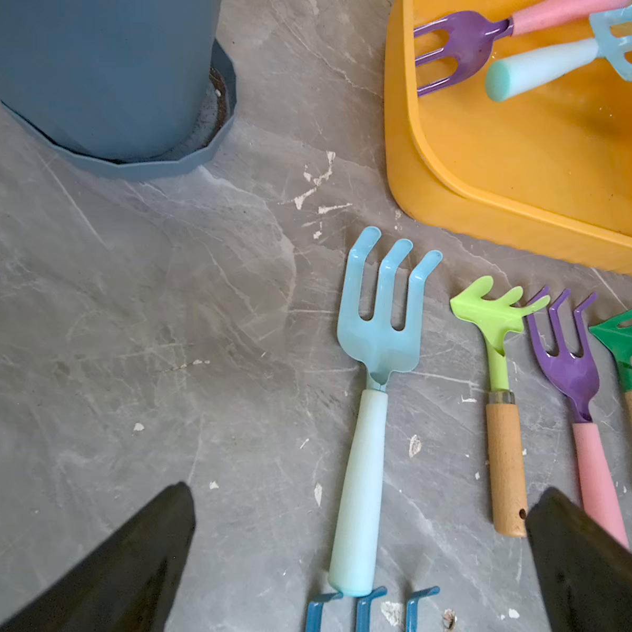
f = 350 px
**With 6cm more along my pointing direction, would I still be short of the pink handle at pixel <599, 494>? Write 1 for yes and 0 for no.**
1

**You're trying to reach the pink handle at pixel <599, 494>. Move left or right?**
right

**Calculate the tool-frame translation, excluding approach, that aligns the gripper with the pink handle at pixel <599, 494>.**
18.7cm right / 15.3cm down

